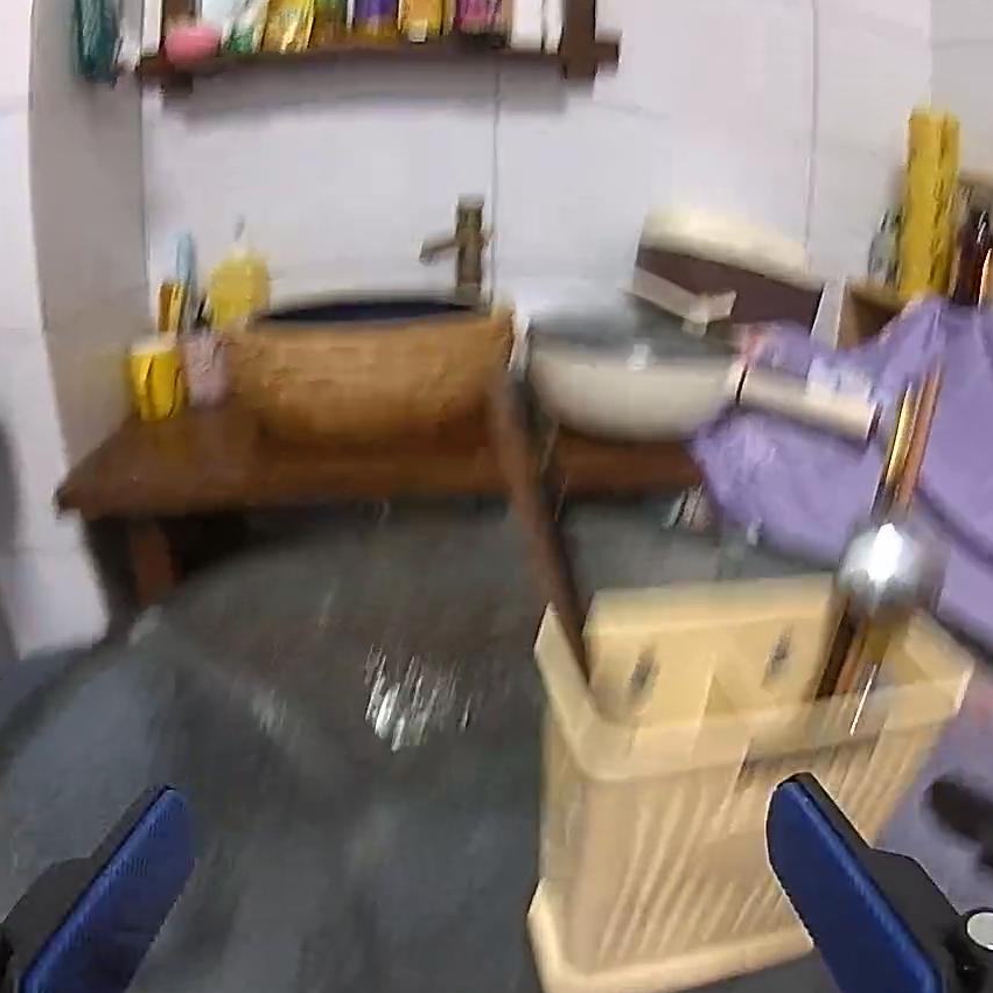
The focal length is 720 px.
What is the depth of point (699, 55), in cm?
96.1
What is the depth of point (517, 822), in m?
0.361
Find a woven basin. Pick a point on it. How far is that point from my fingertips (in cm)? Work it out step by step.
Where the fingertips would meet: at (481, 765), depth ≈ 13.1 cm
Woven basin: at (331, 370), depth ≈ 76.8 cm
Ahead = object depth − fingertip depth = 76.8 − 13.1 = 63.7 cm
Right of the fingertips ≈ -16.9 cm
Down from the fingertips ≈ -26.8 cm
Total distance = √(ahead² + right² + down²) = √(63.7² + (-16.9)² + (-26.8)²) = 71.1 cm
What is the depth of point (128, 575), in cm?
97.0
